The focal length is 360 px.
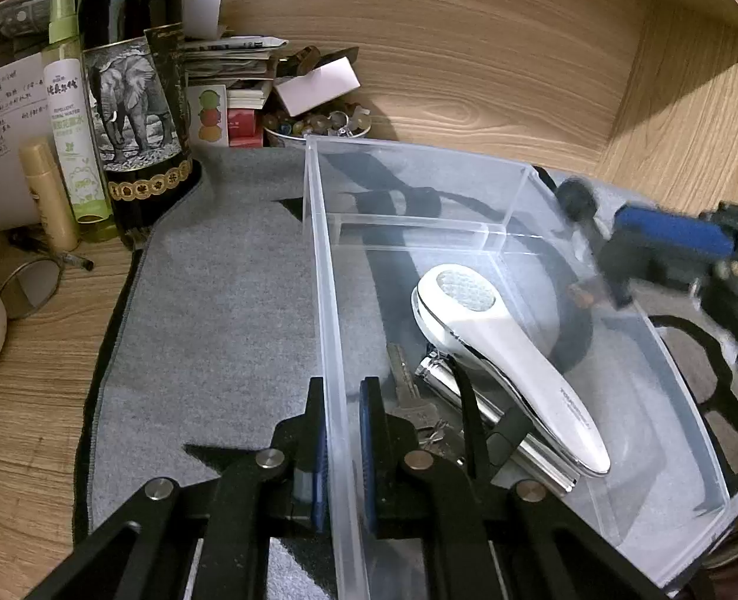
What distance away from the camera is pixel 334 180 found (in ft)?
0.74

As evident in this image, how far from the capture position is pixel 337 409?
0.308 feet

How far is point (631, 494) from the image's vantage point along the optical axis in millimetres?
151

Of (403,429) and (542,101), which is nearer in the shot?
(403,429)

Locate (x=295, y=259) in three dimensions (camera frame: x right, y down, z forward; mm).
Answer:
(-49, -27, 237)

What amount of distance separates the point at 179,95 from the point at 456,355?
9.10 inches

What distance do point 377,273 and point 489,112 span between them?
1.065 ft

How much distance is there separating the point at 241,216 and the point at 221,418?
15.7cm

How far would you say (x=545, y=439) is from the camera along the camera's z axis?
0.16 m

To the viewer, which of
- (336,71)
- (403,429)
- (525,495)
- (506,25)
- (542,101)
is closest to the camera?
(525,495)

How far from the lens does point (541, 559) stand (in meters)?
0.05

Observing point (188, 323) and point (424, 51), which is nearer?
point (188, 323)

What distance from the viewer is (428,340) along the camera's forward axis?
19.6 cm

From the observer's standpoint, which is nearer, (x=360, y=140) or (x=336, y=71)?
(x=360, y=140)

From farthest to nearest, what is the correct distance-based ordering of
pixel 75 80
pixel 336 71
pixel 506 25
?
pixel 506 25 > pixel 336 71 > pixel 75 80

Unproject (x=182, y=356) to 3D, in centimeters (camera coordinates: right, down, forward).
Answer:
(-10.0, 3.1, 17.5)

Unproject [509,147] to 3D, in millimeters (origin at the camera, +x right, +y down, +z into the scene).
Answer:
(202, -214, 454)

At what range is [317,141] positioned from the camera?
0.20m

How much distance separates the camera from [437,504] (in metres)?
0.06

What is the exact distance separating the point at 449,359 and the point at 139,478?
163 millimetres

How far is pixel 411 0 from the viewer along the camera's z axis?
0.29m

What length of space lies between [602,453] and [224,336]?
0.22m

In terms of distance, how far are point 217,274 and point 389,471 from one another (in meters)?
0.18
